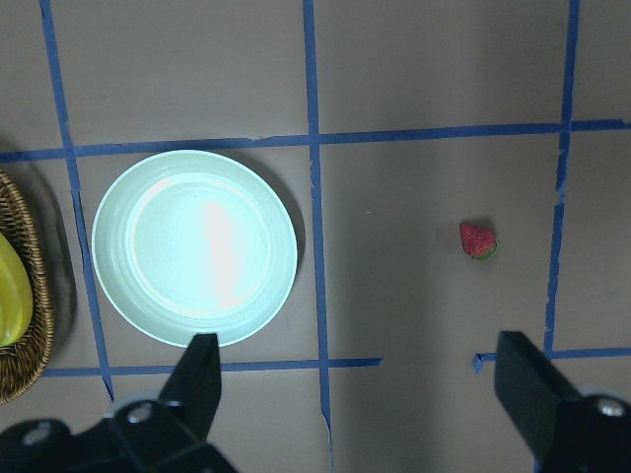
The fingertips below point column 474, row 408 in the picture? No.
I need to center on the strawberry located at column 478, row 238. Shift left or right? Right, that's it.
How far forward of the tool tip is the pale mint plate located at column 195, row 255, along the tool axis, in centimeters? That'd be 29.6 centimeters.
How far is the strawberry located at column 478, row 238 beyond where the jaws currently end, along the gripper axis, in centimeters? Around 28.0 centimeters forward.
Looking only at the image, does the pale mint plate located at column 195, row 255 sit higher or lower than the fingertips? In the image, the pale mint plate located at column 195, row 255 appears higher than the fingertips.
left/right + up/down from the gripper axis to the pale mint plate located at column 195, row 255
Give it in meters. Go 0.146 meters left and 0.045 meters down.
